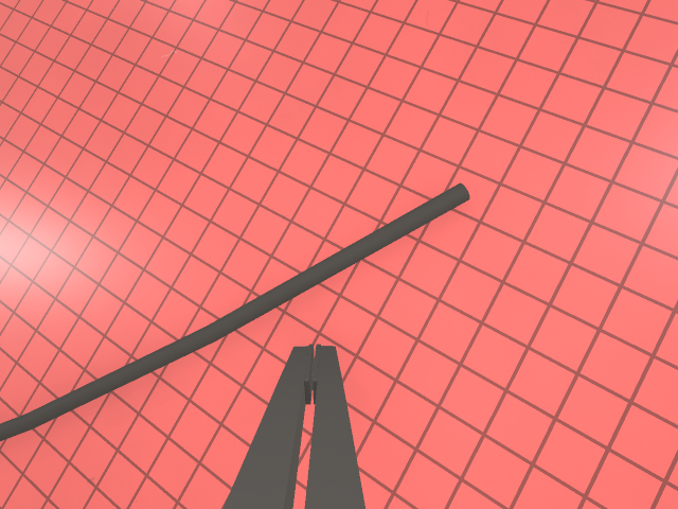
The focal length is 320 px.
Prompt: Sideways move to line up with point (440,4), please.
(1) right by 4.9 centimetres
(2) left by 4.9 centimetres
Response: (1) right by 4.9 centimetres

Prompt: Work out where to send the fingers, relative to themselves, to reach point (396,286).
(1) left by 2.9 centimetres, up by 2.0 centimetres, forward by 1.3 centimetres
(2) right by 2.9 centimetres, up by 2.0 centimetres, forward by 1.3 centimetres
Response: (2) right by 2.9 centimetres, up by 2.0 centimetres, forward by 1.3 centimetres

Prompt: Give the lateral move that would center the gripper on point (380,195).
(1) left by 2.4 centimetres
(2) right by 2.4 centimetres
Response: (2) right by 2.4 centimetres

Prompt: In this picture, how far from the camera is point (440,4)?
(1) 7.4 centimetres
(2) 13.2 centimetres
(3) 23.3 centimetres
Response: (2) 13.2 centimetres

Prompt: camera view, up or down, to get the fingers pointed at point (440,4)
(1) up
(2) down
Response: (1) up

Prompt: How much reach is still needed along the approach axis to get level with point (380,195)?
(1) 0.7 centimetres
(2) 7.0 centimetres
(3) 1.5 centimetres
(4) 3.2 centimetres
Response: (4) 3.2 centimetres

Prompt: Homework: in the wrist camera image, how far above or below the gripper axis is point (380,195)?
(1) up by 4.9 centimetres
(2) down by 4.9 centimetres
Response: (1) up by 4.9 centimetres

